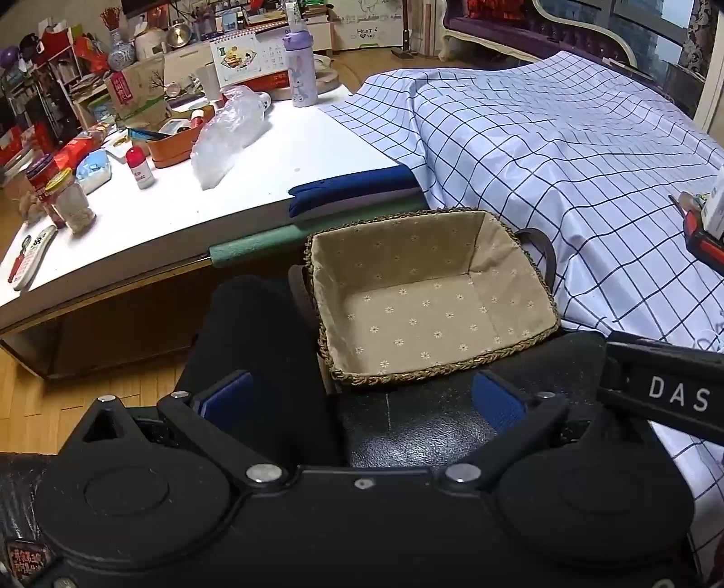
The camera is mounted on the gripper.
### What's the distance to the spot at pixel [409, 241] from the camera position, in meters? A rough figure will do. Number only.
0.39

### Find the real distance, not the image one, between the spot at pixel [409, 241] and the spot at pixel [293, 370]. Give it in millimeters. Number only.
229

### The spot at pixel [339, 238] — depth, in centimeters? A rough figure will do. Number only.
37

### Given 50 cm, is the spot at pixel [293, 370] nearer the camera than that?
yep

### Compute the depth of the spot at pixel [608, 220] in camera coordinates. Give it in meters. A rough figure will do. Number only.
0.29

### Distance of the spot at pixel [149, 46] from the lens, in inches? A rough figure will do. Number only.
66

